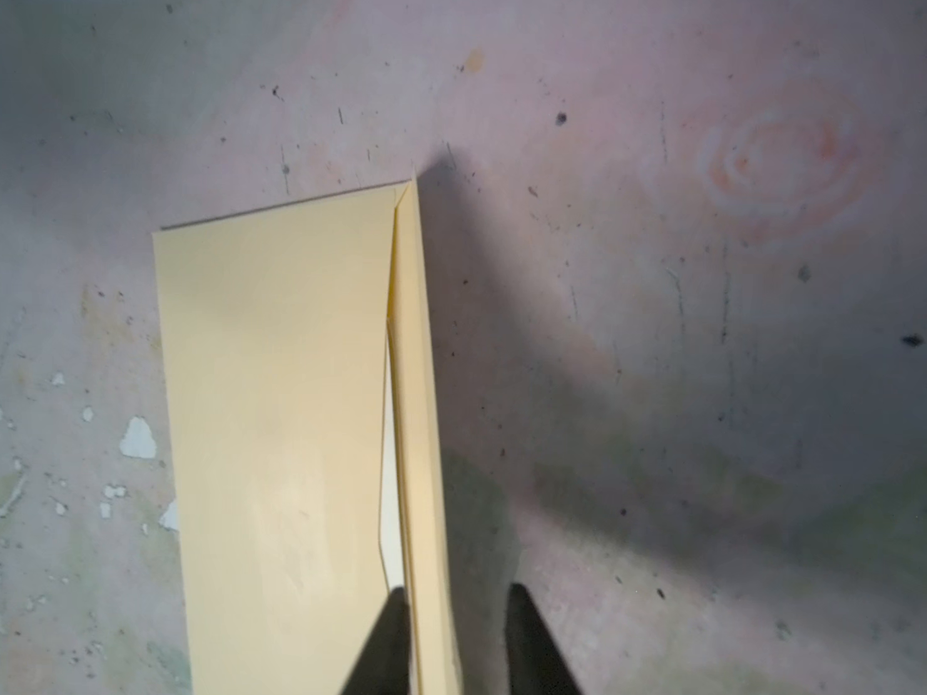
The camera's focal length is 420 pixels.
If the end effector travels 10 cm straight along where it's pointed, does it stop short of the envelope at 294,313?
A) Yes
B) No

B)

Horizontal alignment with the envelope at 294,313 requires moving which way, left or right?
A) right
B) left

B)

